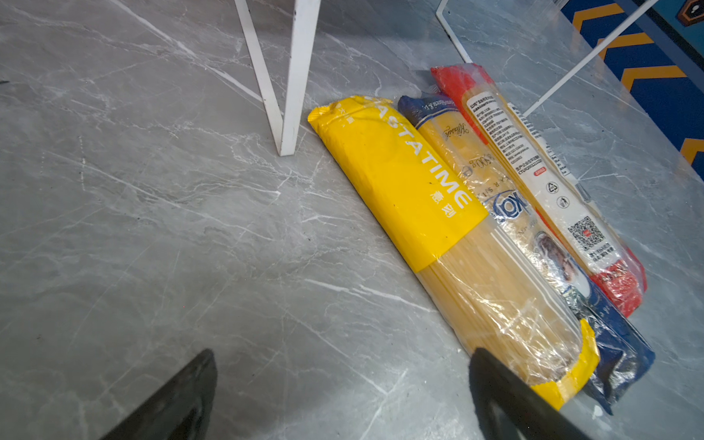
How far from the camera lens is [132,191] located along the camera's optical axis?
0.17 meters

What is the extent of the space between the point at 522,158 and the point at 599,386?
18.7 centimetres

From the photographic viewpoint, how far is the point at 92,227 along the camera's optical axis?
0.16m

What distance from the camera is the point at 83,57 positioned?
0.652ft

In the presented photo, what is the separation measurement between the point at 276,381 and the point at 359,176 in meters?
0.14

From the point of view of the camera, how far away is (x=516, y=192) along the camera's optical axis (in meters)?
0.24

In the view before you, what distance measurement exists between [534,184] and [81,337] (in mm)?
358

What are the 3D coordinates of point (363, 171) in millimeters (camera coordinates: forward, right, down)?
(209, 9, -37)

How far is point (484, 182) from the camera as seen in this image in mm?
237

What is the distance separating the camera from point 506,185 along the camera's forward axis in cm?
24.0

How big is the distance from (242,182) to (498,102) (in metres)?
0.28

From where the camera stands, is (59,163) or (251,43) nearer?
(59,163)

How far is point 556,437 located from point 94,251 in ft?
0.73

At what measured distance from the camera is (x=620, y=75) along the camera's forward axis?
56.1 cm

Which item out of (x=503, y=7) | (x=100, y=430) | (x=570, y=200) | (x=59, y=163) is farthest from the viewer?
(x=503, y=7)

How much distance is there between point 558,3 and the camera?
0.61 metres

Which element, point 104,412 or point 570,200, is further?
point 570,200

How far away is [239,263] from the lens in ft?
0.58

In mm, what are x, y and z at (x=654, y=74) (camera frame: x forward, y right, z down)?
(518, 591, -265)

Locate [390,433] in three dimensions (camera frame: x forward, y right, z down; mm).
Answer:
(166, 24, 125)

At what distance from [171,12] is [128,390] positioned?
11.58 inches

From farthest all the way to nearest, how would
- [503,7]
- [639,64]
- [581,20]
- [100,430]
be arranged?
[581,20], [639,64], [503,7], [100,430]
